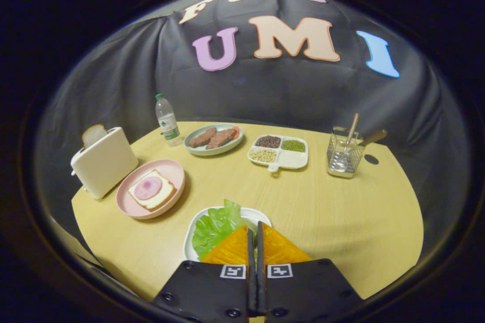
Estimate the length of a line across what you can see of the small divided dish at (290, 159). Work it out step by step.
Actual span ≈ 16.5 cm
Edges: (247, 153), (307, 153)
Span in pixels = 307 - 247 = 60 px
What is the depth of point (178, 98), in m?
0.734
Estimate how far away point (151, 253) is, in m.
0.175
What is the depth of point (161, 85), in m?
0.647
